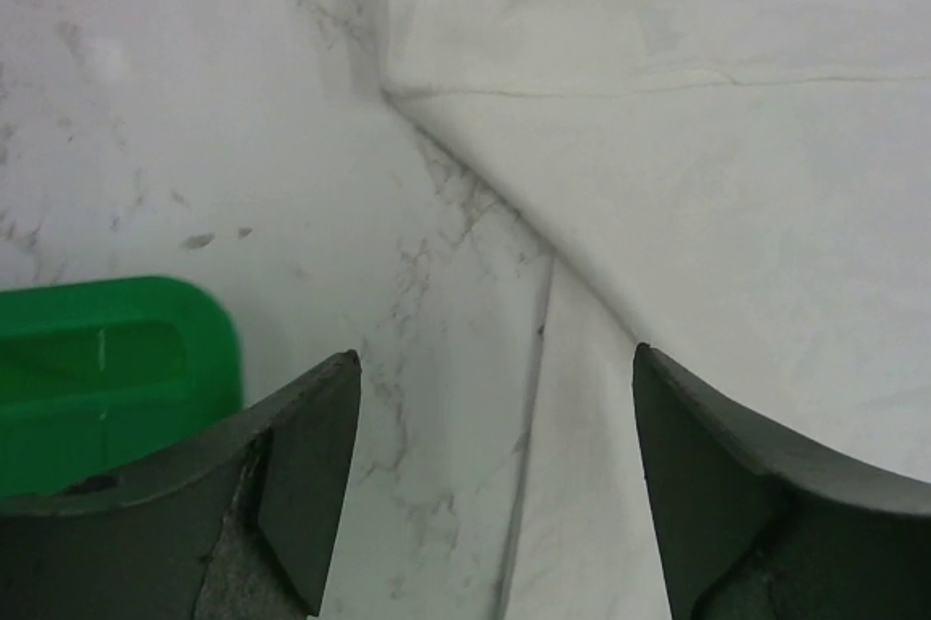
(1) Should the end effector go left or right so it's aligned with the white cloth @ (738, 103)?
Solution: right
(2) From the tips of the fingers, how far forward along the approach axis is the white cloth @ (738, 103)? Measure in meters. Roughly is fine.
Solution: 0.16 meters
